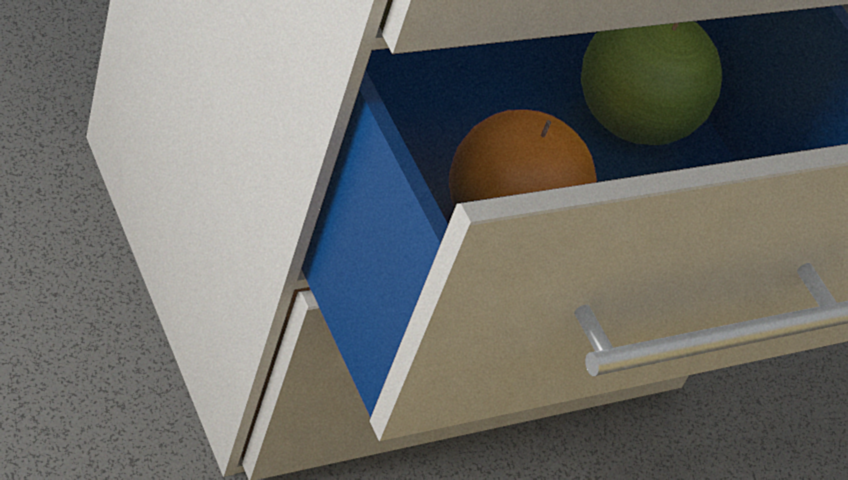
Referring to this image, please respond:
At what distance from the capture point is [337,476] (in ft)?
3.486

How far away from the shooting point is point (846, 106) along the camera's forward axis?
96.9cm

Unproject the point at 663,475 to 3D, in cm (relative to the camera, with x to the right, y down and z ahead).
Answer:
(14.8, 14.6, 112.6)

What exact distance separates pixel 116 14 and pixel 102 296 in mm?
171

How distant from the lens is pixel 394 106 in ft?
3.341

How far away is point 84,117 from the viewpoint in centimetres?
119.9

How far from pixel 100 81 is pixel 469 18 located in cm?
41.4

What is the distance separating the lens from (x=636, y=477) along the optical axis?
1.119 meters

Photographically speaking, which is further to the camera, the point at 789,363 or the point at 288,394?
the point at 789,363

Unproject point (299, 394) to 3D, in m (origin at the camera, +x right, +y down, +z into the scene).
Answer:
(-0.067, 0.083, 0.982)

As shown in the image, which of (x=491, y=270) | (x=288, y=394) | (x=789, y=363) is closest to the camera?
(x=491, y=270)

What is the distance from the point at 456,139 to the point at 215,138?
136mm

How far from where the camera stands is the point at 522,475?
109.8cm

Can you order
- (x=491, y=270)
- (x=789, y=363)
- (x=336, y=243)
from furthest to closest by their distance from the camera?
1. (x=789, y=363)
2. (x=336, y=243)
3. (x=491, y=270)

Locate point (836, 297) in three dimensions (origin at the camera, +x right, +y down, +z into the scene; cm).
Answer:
(21.4, 3.0, 94.3)

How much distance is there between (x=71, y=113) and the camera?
3.930 feet

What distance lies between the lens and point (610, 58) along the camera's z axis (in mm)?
1007

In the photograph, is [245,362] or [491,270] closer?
[491,270]

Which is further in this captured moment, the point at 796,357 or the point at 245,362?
the point at 796,357

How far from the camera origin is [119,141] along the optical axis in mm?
1126

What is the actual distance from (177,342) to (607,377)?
29.4 cm

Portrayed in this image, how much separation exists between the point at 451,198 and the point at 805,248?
185 mm

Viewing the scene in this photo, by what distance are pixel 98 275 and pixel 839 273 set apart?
45.3 centimetres
